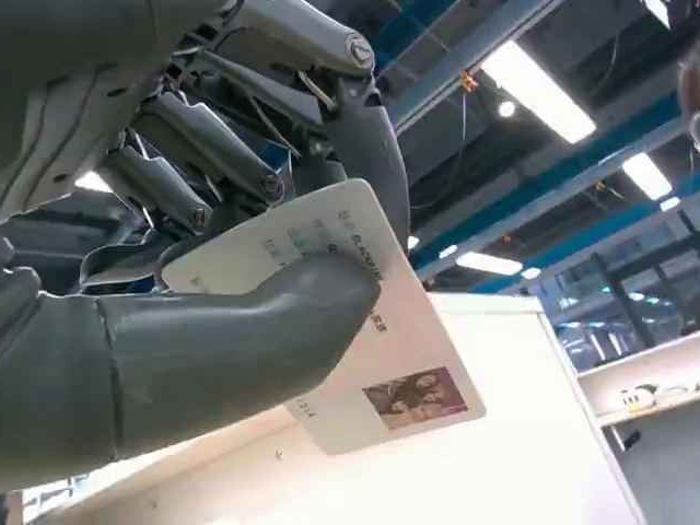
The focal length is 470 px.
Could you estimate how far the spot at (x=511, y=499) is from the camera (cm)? Looks like 27.2 centimetres.
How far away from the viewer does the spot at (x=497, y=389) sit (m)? Roughly 0.314 metres from the viewpoint.
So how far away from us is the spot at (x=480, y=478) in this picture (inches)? Depth: 10.4 inches.
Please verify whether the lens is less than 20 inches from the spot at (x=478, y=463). yes
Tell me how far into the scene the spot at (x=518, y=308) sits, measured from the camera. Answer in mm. 387 millimetres or so.
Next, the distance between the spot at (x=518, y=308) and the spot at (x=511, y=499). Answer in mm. Roughly 159 millimetres in a straight line.
